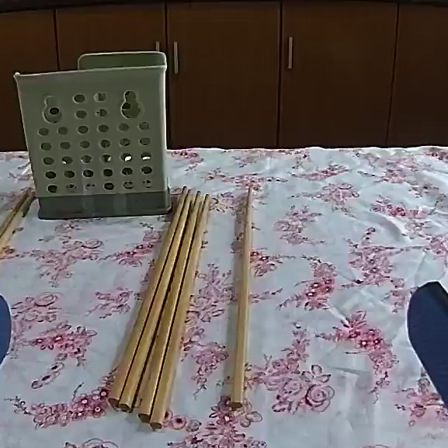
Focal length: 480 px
Question: Distance of the perforated holder from the lens? (in millimeters) No need to be exact.
Answer: 420 millimeters

Question: teleop here, will the perforated holder fit between the pads at 230 millimeters open? Write 1 for yes and 0 for no.
Answer: 1

Question: Depth to the stick at x=144, y=306, please. (in millimeters) No need to be exact.
Answer: 329 millimeters

Question: What depth would a depth sensor at the camera report for the chopstick at x=157, y=411? (in millimeters) No need to be exact.
Answer: 242 millimeters

